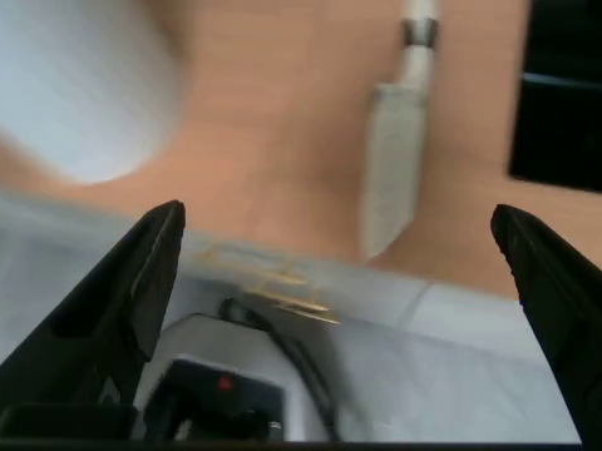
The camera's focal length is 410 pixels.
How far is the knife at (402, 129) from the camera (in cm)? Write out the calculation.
Physical size ≈ 4.8 cm
Endpoints: (368, 125), (425, 132)
Size in pixels = √((425 − 368)² + (132 − 125)²) = 57 px
Distance from the camera = focal length × physical size ÷ size in pixels = 410 × 4.8 ÷ 57 = 34.5 cm
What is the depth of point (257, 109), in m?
0.383
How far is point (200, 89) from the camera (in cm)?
40.2
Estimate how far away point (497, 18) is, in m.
0.370
